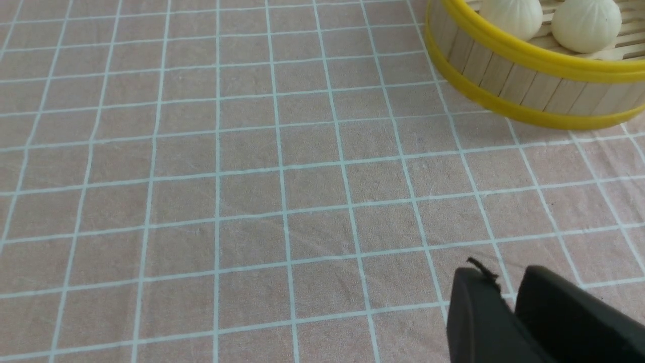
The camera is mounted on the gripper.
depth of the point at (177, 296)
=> 29.7 centimeters from the camera.
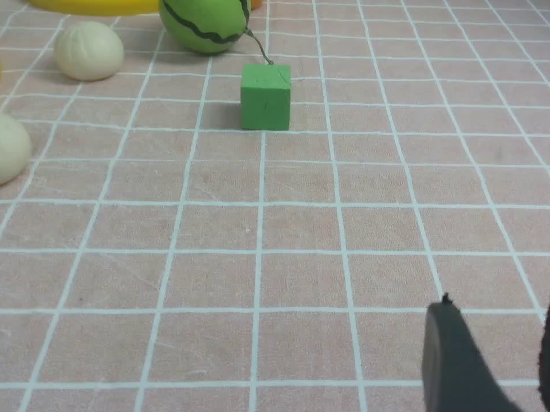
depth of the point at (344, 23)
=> 55.0 centimeters from the camera.
